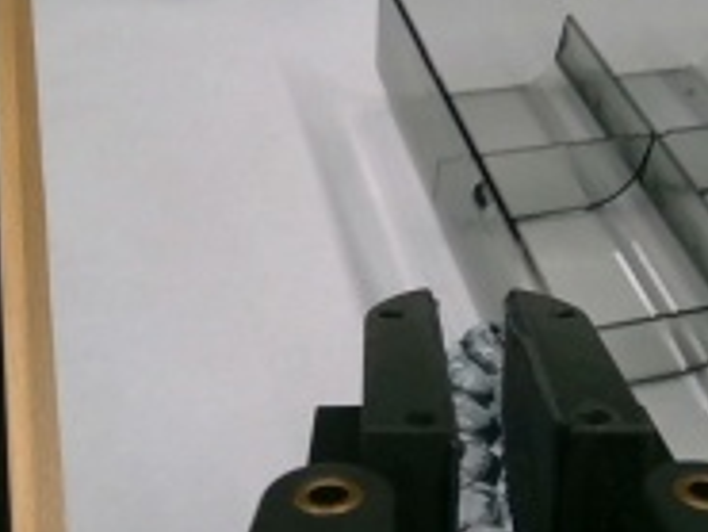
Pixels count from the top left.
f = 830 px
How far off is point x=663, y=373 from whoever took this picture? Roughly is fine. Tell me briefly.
8 inches.
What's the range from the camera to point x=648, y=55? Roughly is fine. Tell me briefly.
Looks like 11 inches.
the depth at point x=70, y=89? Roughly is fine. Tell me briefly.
Maybe 11 inches.
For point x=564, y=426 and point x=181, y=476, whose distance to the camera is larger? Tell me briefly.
Point x=181, y=476.
